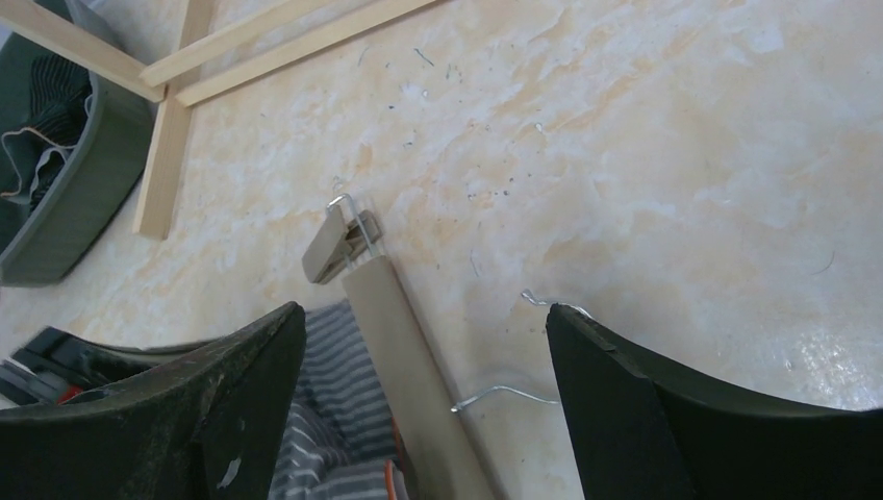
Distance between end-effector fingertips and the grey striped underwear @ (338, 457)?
13.1 cm
